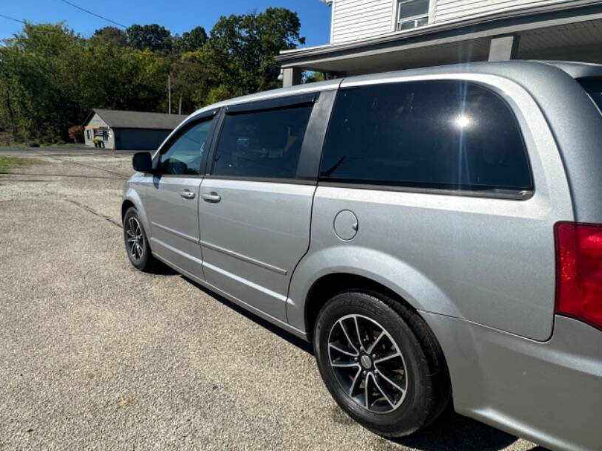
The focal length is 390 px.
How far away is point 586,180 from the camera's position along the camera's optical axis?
1.47 meters

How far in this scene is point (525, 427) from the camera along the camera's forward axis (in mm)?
1645

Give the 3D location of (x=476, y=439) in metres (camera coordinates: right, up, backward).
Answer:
(0.92, -1.13, -2.12)

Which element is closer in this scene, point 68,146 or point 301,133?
point 301,133

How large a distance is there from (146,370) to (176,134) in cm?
225

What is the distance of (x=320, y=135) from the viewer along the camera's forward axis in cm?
235

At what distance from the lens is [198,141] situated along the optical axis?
11.5ft

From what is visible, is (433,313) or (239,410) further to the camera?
(239,410)

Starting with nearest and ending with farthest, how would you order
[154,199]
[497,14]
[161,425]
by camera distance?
[161,425] → [154,199] → [497,14]

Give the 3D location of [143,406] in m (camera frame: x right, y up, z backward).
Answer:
(-0.92, -1.05, -2.24)

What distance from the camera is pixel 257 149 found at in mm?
2854

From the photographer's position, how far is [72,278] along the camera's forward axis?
13.5 ft

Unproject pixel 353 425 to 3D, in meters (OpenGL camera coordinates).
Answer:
(0.28, -1.10, -2.19)

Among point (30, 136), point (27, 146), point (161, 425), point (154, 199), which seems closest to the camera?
point (161, 425)

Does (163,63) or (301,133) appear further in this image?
(163,63)

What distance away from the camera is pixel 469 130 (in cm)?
177

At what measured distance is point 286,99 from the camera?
8.86 ft

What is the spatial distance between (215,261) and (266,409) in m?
1.24

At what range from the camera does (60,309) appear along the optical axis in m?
3.39

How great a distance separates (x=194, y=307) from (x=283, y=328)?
1271mm

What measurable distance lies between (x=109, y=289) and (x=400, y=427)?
10.1ft

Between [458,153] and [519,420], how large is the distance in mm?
1142

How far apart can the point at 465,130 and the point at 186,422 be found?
205 cm
